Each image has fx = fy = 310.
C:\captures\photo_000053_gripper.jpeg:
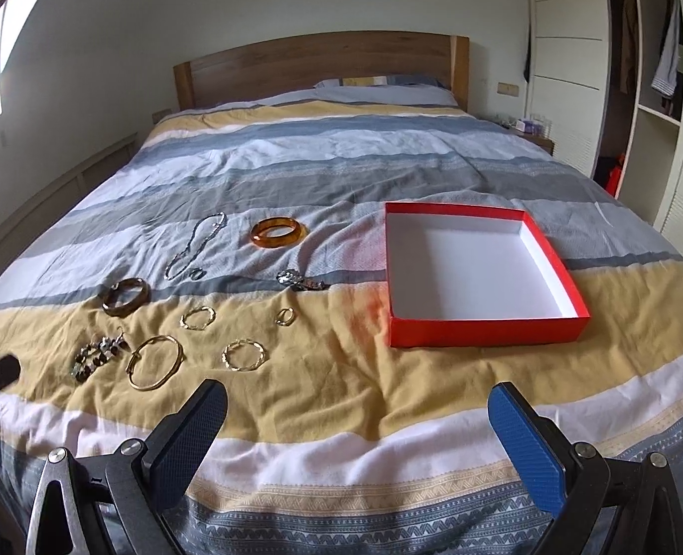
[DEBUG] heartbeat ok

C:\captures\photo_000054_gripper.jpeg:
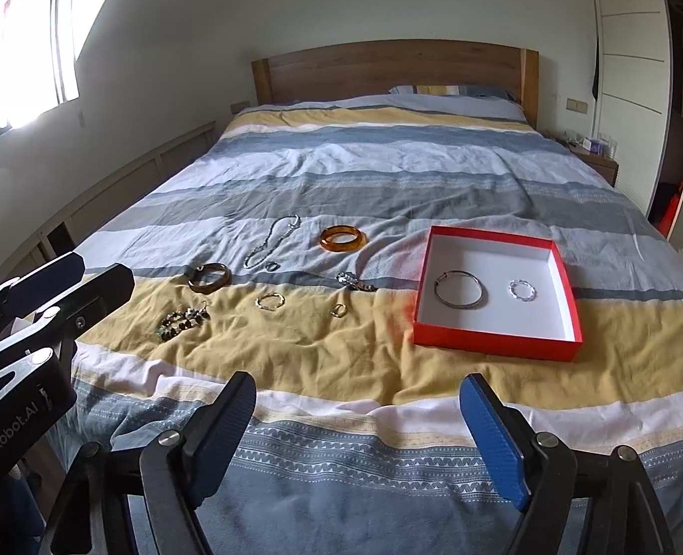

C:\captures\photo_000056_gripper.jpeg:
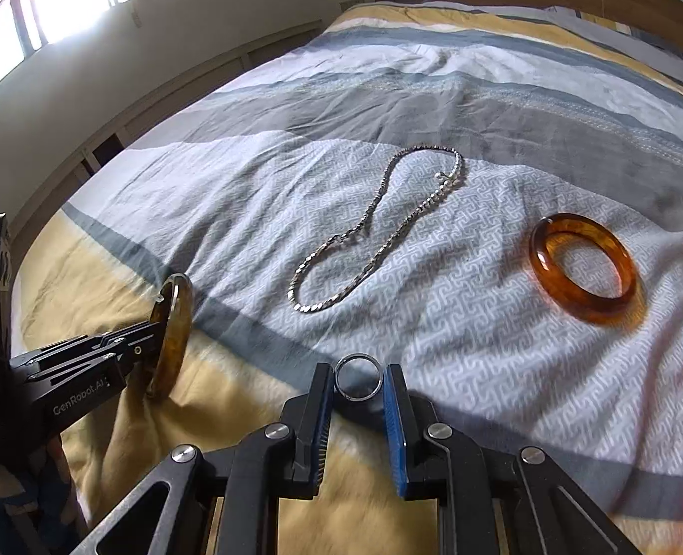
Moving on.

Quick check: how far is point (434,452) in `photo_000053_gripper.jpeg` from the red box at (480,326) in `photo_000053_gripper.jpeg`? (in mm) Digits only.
115
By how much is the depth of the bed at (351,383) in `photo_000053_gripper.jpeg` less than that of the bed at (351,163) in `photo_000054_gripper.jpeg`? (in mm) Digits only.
636
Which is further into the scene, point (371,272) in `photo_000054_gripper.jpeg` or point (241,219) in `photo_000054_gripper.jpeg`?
point (241,219) in `photo_000054_gripper.jpeg`
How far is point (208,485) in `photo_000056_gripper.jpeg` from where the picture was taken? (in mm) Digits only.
60
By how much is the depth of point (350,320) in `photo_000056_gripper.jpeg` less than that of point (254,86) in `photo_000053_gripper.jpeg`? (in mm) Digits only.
1450
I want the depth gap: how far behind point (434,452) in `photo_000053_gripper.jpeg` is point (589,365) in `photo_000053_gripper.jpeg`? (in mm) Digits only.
42
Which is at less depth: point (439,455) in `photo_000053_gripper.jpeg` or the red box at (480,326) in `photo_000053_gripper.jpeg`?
point (439,455) in `photo_000053_gripper.jpeg`
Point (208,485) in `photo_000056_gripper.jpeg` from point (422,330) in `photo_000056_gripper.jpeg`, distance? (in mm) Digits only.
109
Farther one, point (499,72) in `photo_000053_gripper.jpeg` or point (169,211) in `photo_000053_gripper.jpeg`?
point (499,72) in `photo_000053_gripper.jpeg`
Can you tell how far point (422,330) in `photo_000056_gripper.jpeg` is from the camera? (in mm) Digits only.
136
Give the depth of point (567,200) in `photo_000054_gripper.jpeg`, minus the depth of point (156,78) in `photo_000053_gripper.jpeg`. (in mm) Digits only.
-923
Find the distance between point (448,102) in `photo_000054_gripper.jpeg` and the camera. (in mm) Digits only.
1424
